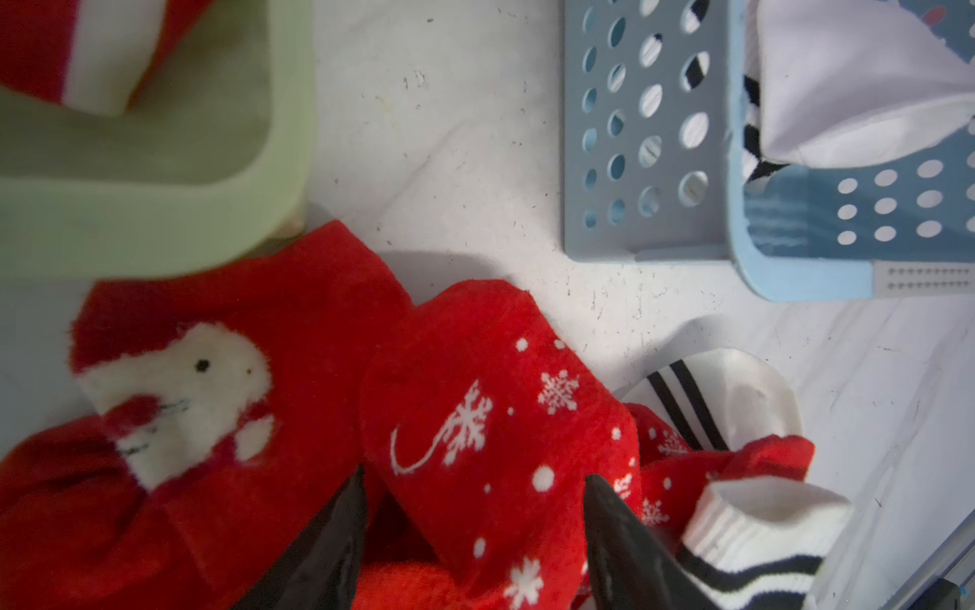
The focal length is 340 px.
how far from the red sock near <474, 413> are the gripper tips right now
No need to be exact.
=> 2cm
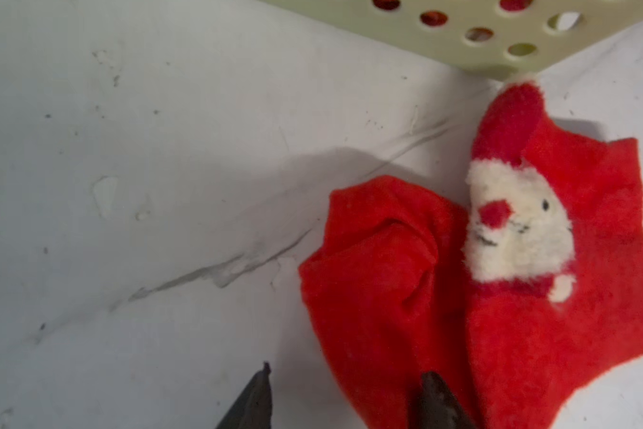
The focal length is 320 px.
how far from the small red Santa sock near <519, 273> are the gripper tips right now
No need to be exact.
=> 6cm
